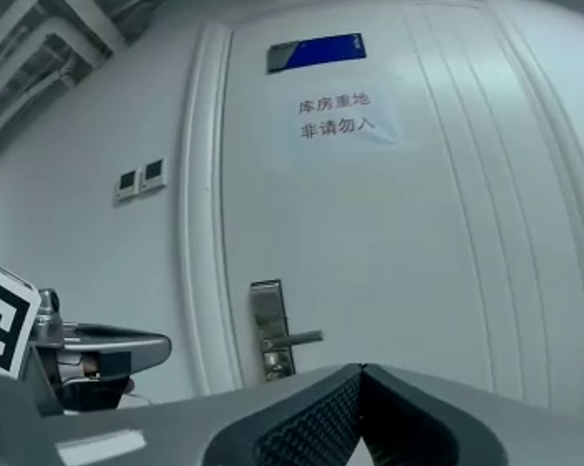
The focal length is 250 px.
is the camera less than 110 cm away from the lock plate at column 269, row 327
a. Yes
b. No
a.
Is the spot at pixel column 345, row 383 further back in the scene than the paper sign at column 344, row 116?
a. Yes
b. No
b.
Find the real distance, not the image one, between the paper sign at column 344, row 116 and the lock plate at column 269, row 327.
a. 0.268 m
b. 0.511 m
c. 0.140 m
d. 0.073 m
b.
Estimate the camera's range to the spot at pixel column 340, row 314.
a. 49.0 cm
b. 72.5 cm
a.
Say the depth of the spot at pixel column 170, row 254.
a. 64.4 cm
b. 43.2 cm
a.
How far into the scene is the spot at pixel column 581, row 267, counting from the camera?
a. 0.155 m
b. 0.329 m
b.
